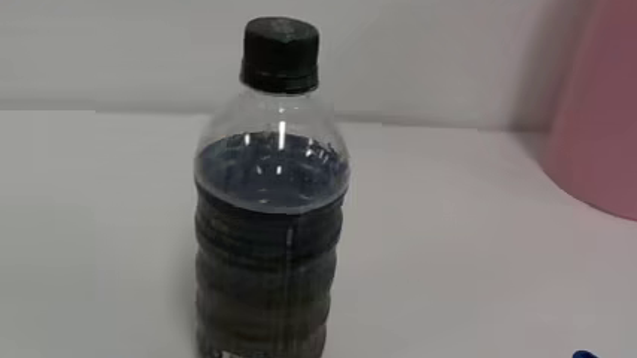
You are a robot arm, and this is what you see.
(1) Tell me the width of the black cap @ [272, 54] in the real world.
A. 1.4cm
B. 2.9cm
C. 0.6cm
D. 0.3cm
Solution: B. 2.9cm
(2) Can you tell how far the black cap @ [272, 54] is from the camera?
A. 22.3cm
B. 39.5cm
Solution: A. 22.3cm
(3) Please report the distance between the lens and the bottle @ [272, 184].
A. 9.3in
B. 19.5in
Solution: A. 9.3in
